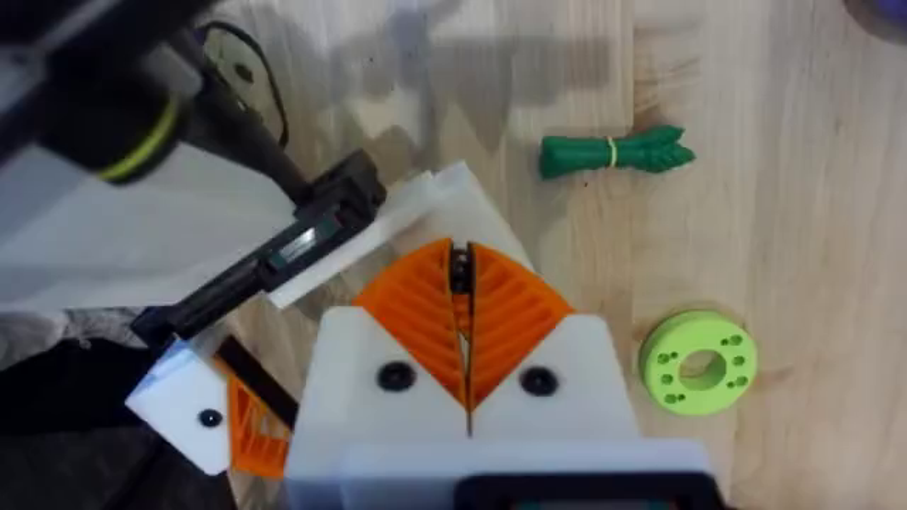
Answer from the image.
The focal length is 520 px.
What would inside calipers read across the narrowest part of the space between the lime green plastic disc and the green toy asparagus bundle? 12.0 cm.
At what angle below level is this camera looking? 70°.
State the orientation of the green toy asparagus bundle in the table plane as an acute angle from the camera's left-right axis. 6°.
